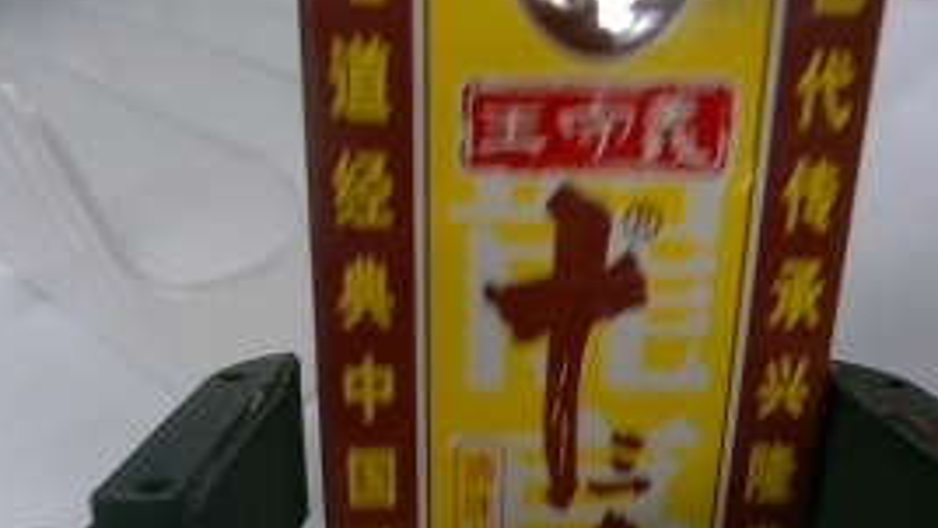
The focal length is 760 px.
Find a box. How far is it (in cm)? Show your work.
Pixel: (586, 103)
Edge pixels: (320, 314), (831, 314)
Apparent span = 831 - 320 = 511 px
Physical span ≈ 5.0 cm
Depth = focal length × physical span / apparent span = 760 × 5.0 / 511 = 7.4 cm
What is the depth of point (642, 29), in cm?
6.6
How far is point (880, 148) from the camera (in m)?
0.270
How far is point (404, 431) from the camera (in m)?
0.078
